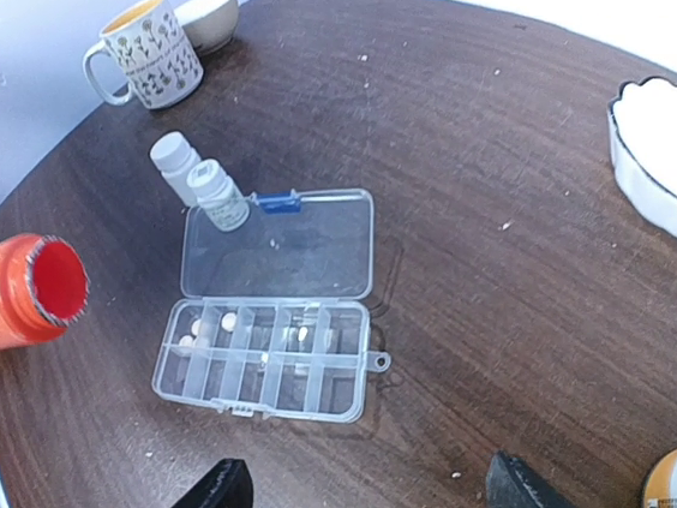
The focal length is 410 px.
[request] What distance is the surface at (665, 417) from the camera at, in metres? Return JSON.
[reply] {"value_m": 0.153}
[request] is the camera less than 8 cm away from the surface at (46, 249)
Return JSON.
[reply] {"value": false}
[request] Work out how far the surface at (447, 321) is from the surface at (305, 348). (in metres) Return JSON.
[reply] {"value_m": 0.082}
